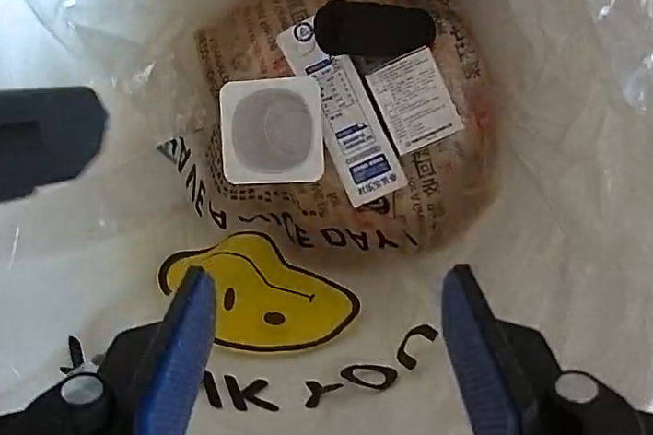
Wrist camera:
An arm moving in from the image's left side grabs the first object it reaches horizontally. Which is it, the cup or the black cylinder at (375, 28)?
The cup
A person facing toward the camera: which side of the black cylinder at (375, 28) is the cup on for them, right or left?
Right
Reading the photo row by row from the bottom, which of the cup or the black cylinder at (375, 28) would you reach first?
The cup
